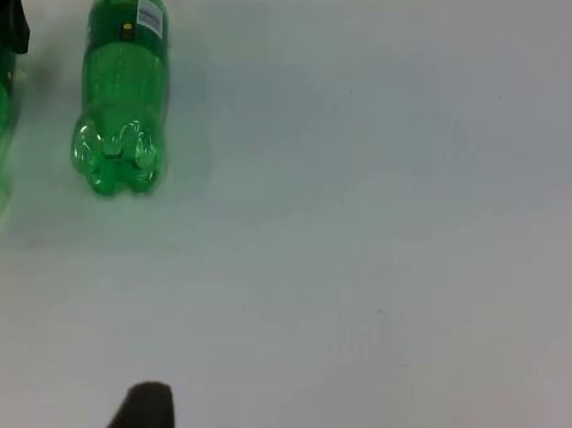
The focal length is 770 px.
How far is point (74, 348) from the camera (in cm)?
44.5
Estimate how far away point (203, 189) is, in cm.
52.3
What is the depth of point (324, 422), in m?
0.410
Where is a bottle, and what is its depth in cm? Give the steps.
Position in the image: (117, 140)
Edges: (82, 72), (167, 75)
Size in pixels = sqrt((167 - 82)^2 + (75 - 72)^2) = 85 px
Actual size: about 5.9 cm
Depth = focal length * actual size / size in pixels = 770 * 5.9 / 85 = 53.4 cm
